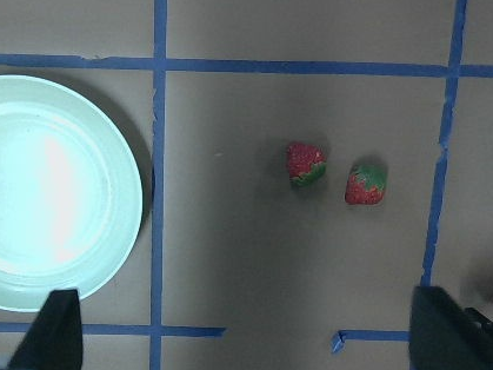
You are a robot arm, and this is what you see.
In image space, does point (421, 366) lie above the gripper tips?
No.
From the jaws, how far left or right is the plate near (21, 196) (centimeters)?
17.3 centimeters to the left.
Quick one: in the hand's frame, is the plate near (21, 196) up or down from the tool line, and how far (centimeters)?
You'd move 4.6 centimeters down.
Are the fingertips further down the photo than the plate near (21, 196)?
Yes.
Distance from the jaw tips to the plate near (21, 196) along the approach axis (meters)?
0.300 meters along the approach axis.
